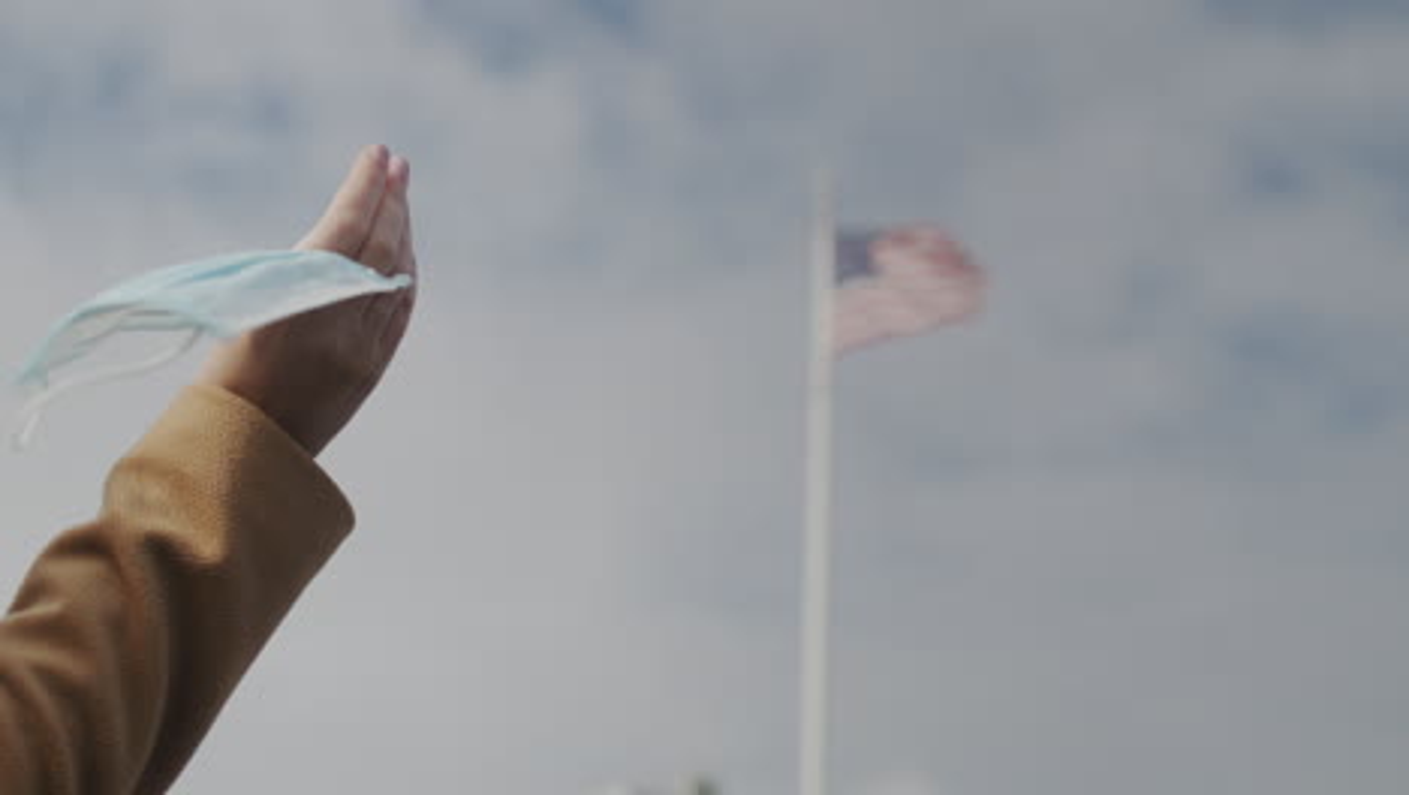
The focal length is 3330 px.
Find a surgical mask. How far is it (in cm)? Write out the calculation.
Position in the image: (191, 314)
Opposite edges: (16, 377), (404, 275)
Apparent size = sqrt((404 - 16)^2 + (377 - 275)^2) = 401 px
Actual size ≈ 17.0 cm
Depth = focal length * actual size / apparent size = 3330 * 17.0 / 401 = 141.2 cm
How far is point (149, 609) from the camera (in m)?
1.454
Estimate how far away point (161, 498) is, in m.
1.496
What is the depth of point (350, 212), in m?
1.574
